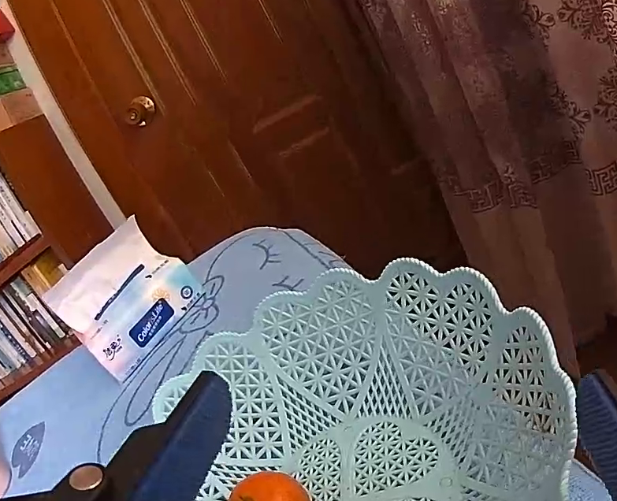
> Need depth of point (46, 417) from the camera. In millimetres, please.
It's about 440 millimetres away.
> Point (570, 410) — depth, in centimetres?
11.9 centimetres or so.
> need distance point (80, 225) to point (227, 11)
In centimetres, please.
approx 61.6 centimetres
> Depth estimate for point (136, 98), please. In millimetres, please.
Roughly 1104 millimetres from the viewpoint.
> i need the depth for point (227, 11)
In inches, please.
It's 40.4 inches away.
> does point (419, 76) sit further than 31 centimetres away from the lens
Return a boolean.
true
